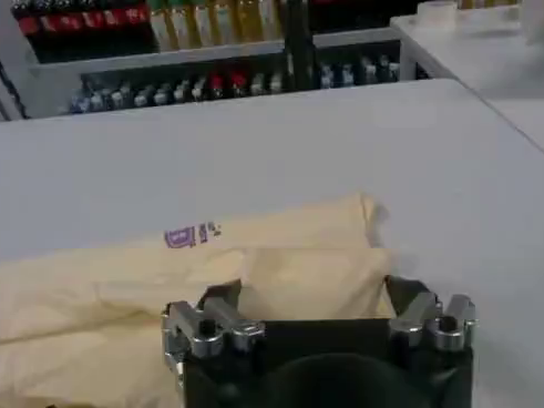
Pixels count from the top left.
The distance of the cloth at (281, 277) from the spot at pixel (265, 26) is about 1167 mm.
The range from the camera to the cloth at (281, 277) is 250 mm.
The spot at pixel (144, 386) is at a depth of 210 mm.
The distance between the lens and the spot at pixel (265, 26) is 1228 mm.
